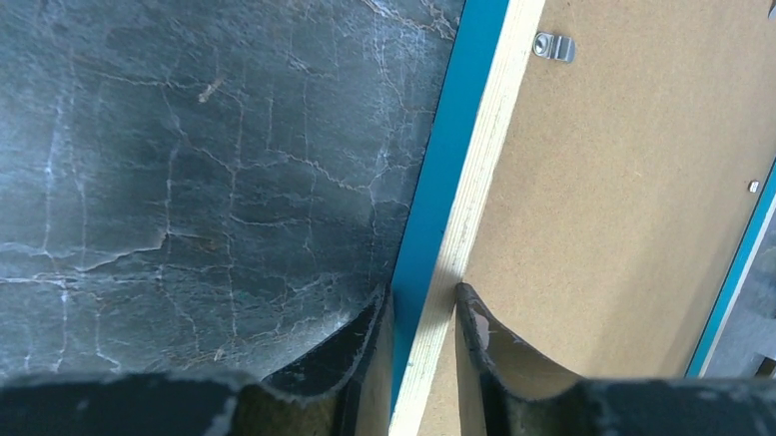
Measured along the approach axis, the fingertips are short of the small metal clip at (554, 47) by 0.067 metres.
The horizontal offset in the image from the tool tip to the small metal clip at (554, 47) is 0.046 metres to the right.
